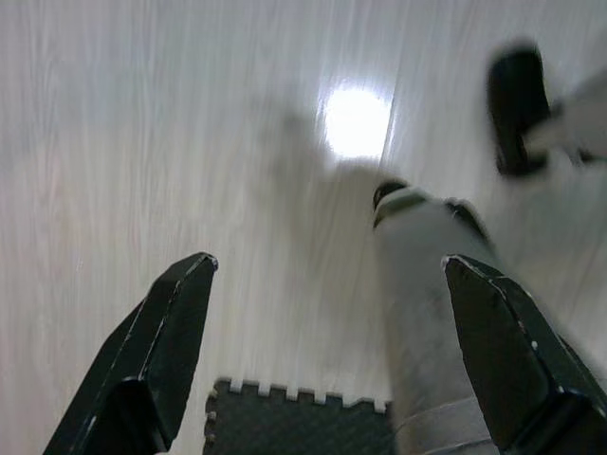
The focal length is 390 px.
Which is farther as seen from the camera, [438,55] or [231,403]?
[231,403]

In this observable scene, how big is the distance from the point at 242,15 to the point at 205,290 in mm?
553

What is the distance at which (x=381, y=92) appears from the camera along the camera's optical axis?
0.563 metres

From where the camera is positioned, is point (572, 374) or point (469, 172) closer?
point (572, 374)

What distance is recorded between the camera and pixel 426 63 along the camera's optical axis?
21.70 inches

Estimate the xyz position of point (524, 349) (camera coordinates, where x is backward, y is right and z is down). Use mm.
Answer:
(-73, 41, 23)

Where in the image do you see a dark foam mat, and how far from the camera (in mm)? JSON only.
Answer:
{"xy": [284, 421], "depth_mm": 707}

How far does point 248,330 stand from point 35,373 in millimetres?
410

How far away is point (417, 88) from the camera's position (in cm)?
56.1

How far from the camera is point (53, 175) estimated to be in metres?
0.628

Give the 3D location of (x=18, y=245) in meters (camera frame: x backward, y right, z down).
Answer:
(-0.664, -0.495, 0.033)

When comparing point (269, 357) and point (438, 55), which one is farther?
point (269, 357)

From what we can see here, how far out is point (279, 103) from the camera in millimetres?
574

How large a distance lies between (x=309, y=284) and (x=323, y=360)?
146mm

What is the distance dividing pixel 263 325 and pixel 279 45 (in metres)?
0.444

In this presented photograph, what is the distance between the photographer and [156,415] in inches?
2.80

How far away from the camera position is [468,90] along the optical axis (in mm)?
559

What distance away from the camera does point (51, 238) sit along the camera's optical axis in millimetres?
653
